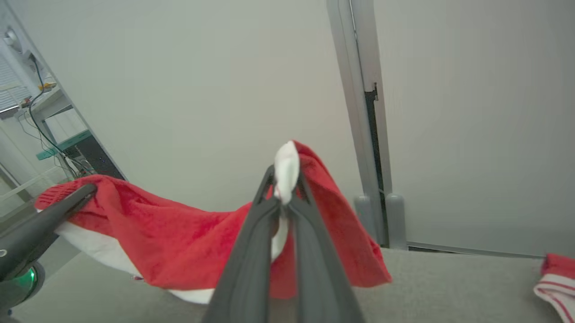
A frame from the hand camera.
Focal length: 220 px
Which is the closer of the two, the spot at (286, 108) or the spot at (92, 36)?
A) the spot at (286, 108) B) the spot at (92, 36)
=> A
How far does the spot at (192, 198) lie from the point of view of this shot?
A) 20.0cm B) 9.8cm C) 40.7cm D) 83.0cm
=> D
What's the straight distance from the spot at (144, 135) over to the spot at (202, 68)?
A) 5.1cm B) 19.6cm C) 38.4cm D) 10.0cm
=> C
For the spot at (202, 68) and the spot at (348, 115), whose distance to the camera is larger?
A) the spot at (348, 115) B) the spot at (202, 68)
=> B
